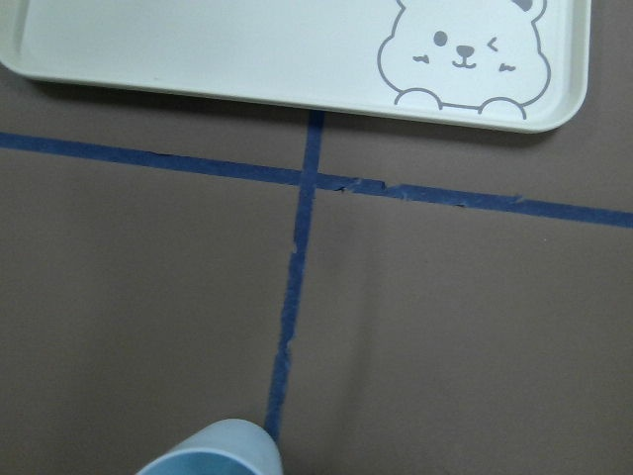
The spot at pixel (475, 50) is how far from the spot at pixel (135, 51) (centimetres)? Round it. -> 22
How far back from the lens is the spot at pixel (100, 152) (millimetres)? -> 293
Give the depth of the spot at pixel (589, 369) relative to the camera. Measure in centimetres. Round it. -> 28
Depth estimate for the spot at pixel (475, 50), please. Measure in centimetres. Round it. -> 30
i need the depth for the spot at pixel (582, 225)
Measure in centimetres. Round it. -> 29
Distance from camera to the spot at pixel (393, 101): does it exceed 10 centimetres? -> yes
